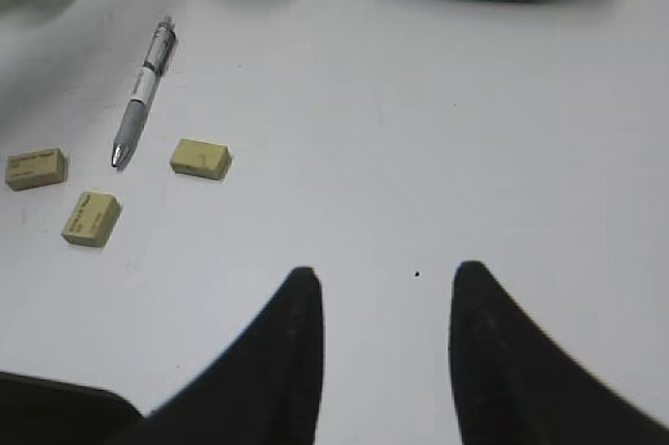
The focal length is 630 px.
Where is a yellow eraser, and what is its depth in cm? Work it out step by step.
Location: (90, 223)
Endpoints: (80, 245), (105, 194)
Size in the image = √((105 − 80)² + (245 − 194)²) = 57 px
Physical size ≈ 3.3 cm
Distance from the camera = focal length × physical size ÷ size in the image = 630 × 3.3 ÷ 57 = 36.5 cm
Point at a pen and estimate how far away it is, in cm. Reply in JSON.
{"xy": [137, 113], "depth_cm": 43.2}
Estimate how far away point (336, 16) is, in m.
0.502
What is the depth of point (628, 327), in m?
0.346
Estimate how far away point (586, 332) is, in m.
0.344
